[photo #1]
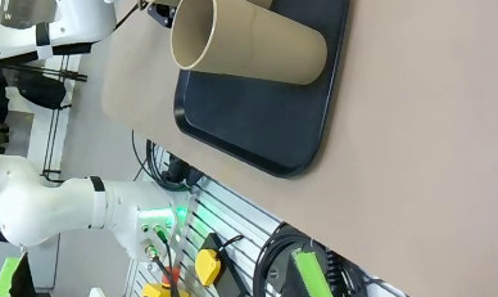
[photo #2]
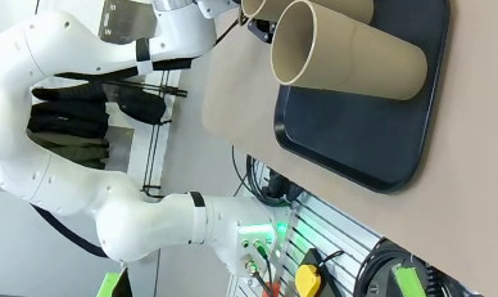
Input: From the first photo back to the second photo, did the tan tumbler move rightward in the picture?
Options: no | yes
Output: yes
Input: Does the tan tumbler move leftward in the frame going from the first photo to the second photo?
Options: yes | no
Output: no
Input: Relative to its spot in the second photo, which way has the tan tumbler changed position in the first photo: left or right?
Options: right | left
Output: left
